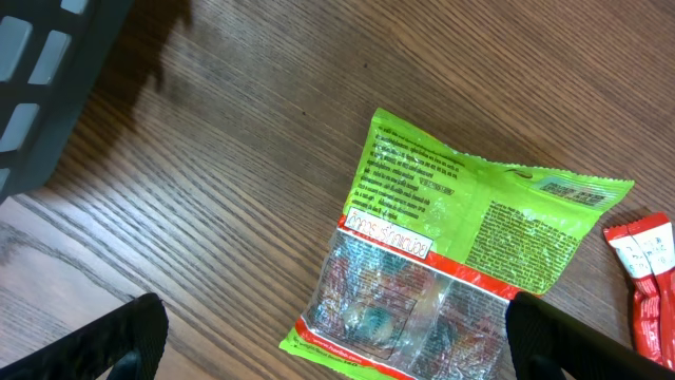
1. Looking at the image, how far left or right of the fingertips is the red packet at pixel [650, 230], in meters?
0.187 meters to the right.
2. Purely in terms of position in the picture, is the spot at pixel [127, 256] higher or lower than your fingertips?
Higher.
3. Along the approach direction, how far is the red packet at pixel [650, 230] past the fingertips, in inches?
About 4.0 inches.
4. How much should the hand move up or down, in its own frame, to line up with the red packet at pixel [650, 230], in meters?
0.038 meters down.
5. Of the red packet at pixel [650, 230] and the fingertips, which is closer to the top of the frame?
The red packet at pixel [650, 230].
